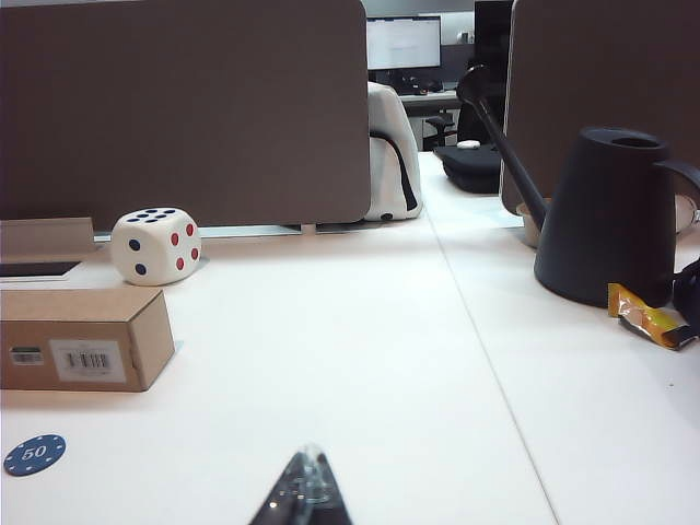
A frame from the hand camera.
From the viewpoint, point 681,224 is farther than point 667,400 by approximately 32 cm.
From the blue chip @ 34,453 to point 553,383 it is 40 cm.
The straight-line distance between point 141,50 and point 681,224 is 78 cm.
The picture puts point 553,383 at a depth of 41 cm.
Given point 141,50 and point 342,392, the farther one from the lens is point 141,50.
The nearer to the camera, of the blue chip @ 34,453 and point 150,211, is the blue chip @ 34,453.
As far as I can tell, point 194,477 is 33 cm from the camera.
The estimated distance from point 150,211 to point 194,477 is 41 cm.
